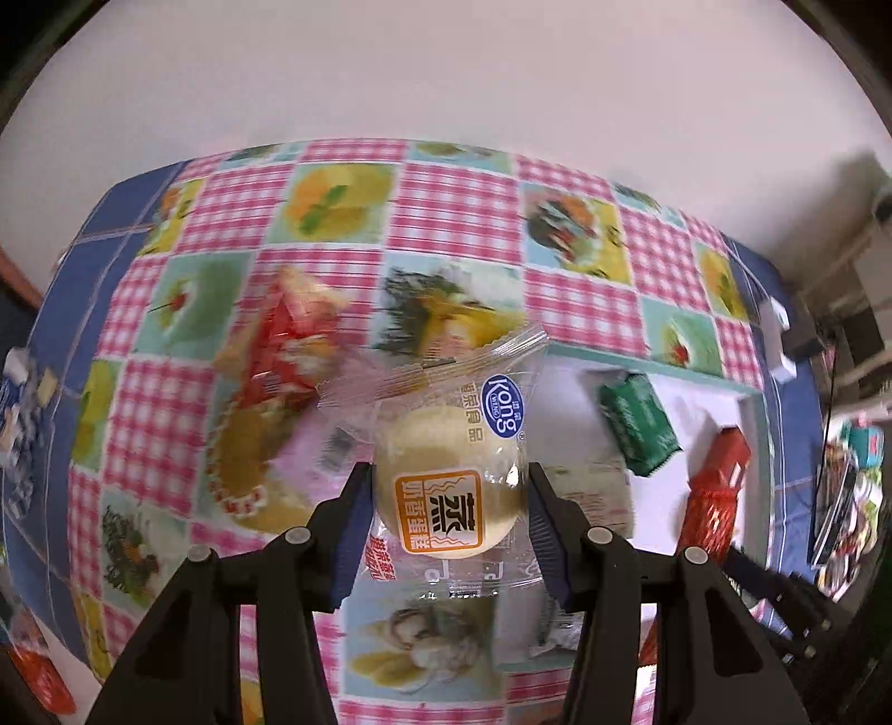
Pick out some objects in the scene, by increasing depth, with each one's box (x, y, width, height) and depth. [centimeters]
1. clear plastic packet: [319, 325, 229, 269]; 9.9 cm
2. red snack packet: [639, 427, 112, 239]; 13.7 cm
3. red snack packet: [242, 267, 104, 139]; 17.8 cm
4. clear plastic packet: [543, 458, 91, 81]; 21.5 cm
5. green snack packet: [599, 373, 82, 103]; 22.3 cm
6. white tray: [495, 356, 276, 315]; 24.6 cm

